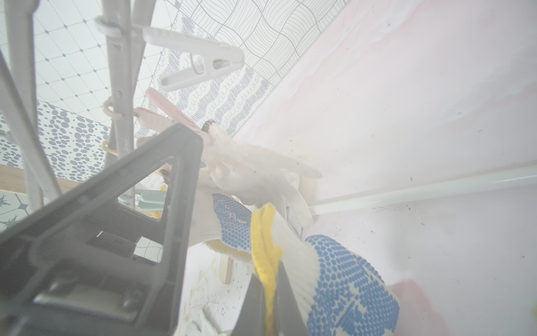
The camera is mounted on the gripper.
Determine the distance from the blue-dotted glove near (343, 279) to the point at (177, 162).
107 millimetres.
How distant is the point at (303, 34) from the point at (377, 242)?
446 millimetres.
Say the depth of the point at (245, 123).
607 millimetres.
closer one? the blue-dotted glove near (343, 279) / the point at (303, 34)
The blue-dotted glove near (343, 279).
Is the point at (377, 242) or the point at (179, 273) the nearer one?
The point at (179, 273).
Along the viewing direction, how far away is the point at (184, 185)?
87 millimetres.
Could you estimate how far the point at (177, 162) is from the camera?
88 millimetres.
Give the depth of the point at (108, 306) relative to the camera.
64 millimetres.
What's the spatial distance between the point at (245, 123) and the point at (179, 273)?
556 millimetres.
